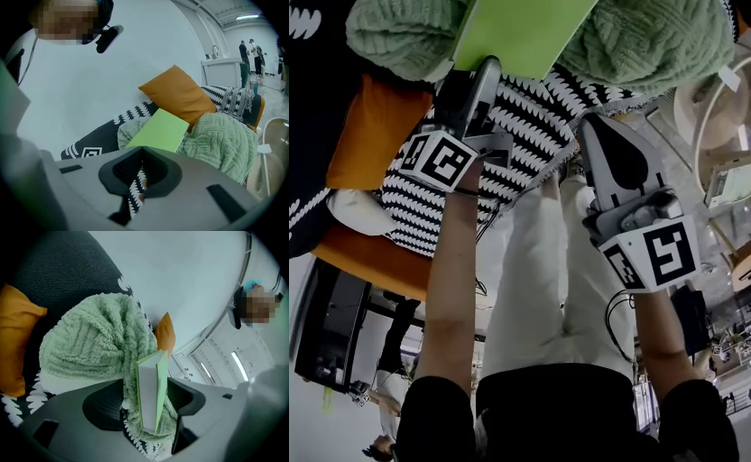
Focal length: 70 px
1. Compare pixel column 193, row 376 with pixel column 137, row 346: which one is closer to the camera?
It looks like pixel column 137, row 346 is nearer.
2. What is the depth value of pixel column 175, row 316? [cm]
Roughly 48 cm from the viewpoint.
3. Could you estimate how far pixel column 176, row 365 is from the camera? [cm]
Pixel column 176, row 365 sits about 107 cm away.
4. Please tell me the depth of pixel column 188, row 357 as seen from the camera. [cm]
477 cm or so.
5. Has pixel column 195, row 369 got more than 990 cm of space between it and the camera?
no
